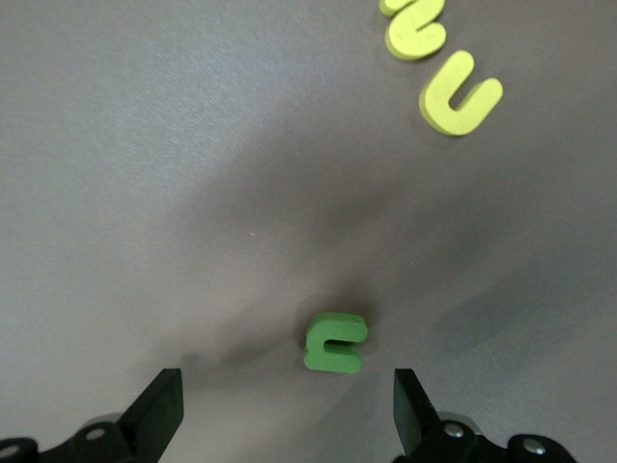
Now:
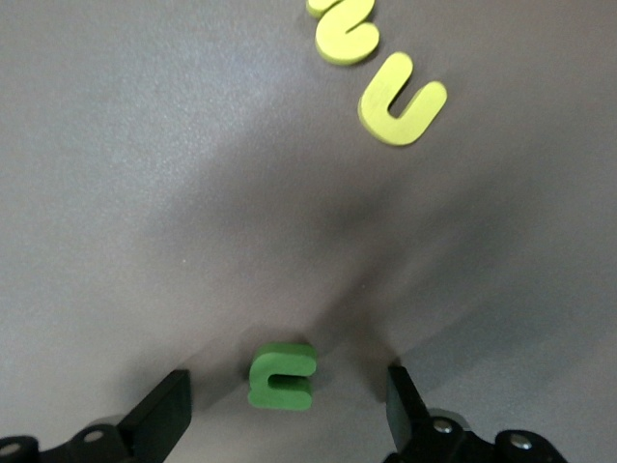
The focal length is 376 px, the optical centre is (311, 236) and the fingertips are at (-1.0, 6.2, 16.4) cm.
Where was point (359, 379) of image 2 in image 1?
[404, 346]
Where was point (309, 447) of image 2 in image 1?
[355, 407]
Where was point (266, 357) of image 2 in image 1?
[323, 324]
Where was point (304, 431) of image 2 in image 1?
[353, 393]
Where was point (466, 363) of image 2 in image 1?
[498, 338]
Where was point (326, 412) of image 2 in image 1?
[374, 375]
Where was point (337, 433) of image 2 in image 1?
[381, 396]
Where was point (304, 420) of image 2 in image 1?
[353, 383]
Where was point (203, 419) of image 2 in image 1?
[258, 380]
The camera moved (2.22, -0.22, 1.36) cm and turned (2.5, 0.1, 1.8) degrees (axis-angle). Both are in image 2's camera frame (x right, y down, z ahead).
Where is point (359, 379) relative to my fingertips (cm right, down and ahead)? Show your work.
In image 1: (404, 346)
Lens distortion: small
With the camera's turn undone = (404, 346) rotated by (-2.5, -0.1, -1.8) degrees = (408, 361)
Parallax in x = 408 − 359 = 49 px
Pixels from centre = 408 − 311 = 97 px
Depth = (focal length × move right − pixels from centre × move ahead) / parallax = (376 × 2.22 − 97 × 1.36) / 49 = (834.72 − 131.92) / 49 = 702.8 / 49 = 14.3 cm
Right of the camera = (x − centre x) × depth / focal length = (359 − 311) × 14.3 / 376 = 1.8 cm
Down from the camera = (y − centre y) × depth / focal length = (379 − 236) × 14.3 / 376 = 5.4 cm
From the fingertips = (right, down, depth) − fingertips = (1.8, 5.4, 14.3) − (-1.0, 6.2, 16.4) = (2.8, -0.8, -2.1) cm
Between the fingers? maybe
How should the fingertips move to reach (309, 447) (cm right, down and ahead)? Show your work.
In image 1: (355, 407)
Lens distortion: small
With the camera's turn undone = (355, 407) rotated by (-2.5, -0.1, -1.8) degrees = (361, 426)
Parallax in x = 361 − 309 = 52 px
Pixels from centre = 361 − 311 = 50 px
Depth = (focal length × move right − pixels from centre × move ahead) / parallax = (376 × 2.22 − 50 × 1.36) / 52 = (834.72 − 68) / 52 = 766.72 / 52 = 14.7 cm
Right of the camera = (x − centre x) × depth / focal length = (309 − 311) × 14.7 / 376 = -0.1 cm
Down from the camera = (y − centre y) × depth / focal length = (447 − 236) × 14.7 / 376 = 8.2 cm
From the fingertips = (right, down, depth) − fingertips = (-0.1, 8.2, 14.7) − (-1.0, 6.2, 16.4) = (0.9, 2.0, -1.7) cm
Between the fingers? no
